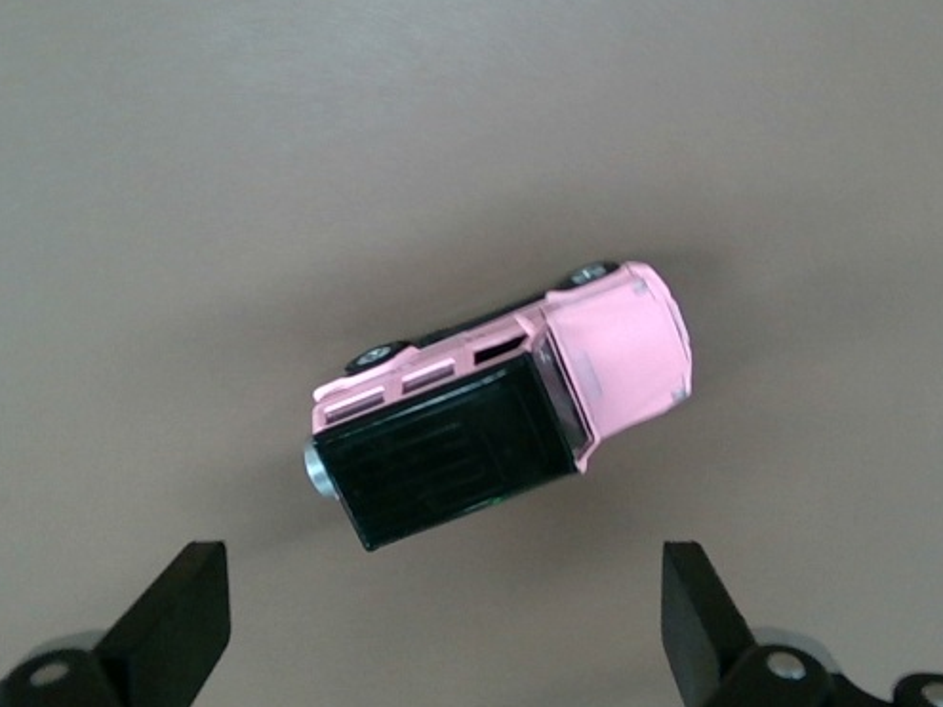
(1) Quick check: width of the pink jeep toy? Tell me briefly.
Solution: 59 millimeters, roughly.
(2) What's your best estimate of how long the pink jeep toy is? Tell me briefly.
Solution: About 129 millimeters.
